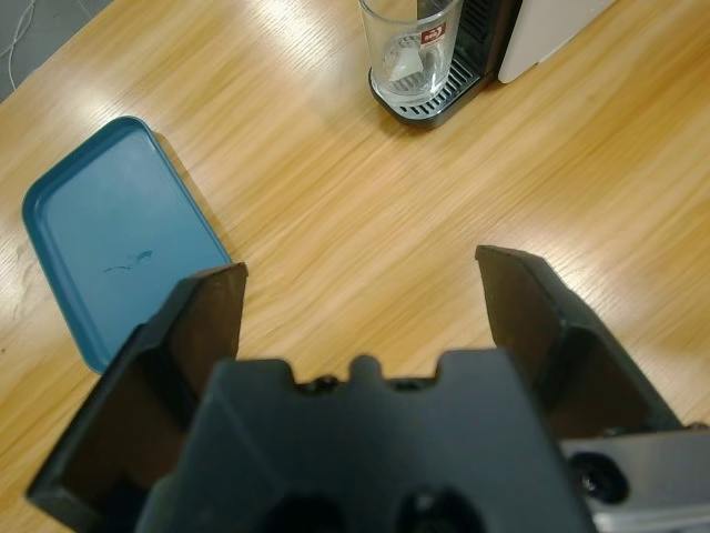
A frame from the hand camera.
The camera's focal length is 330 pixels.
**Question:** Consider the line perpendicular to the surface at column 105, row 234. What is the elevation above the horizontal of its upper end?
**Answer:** About 90 deg

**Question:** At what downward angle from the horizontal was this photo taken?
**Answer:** About 76 deg

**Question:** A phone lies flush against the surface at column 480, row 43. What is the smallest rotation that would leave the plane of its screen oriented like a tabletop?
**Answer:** About 87 deg

